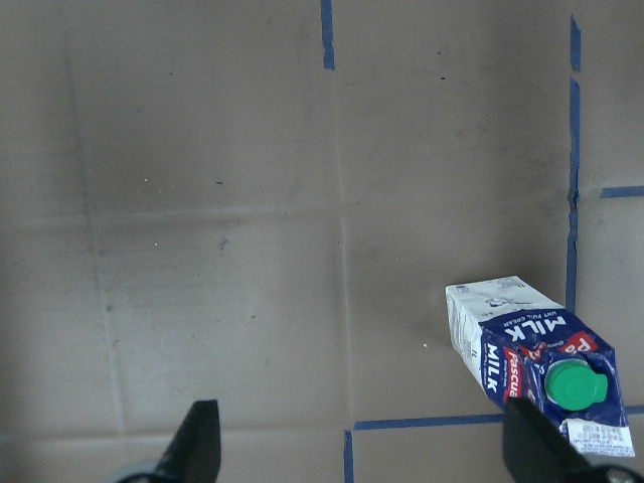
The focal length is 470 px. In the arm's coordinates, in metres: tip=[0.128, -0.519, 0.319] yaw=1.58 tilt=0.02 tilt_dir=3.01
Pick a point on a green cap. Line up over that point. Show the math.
Green cap: at (574, 386)
Going straight down, the gripper lands at: (337, 275)
Offset right in the picture ≈ 0.145 m
Offset up in the picture ≈ -0.048 m
Picture right, in the arm's axes = (cos(yaw), sin(yaw)) = (cos(1.58), sin(1.58)) = (-0.009, 1.000)
Picture up, in the arm's axes = (-sin(yaw), cos(yaw)) = (-1.000, -0.009)
Move = offset right × picture right + offset up × picture up = 0.145 × (-0.009, 1.000) + (-0.048) × (-1.000, -0.009) = (0.047, 0.145) m
Target = tip + move = (0.128, -0.519) + (0.047, 0.145) = (0.175, -0.374) m
Distance to move = √(0.047² + 0.145²) = 0.152 m
Lined up already (within 0.02 m)? 0.152 ≥ 0.02, so no
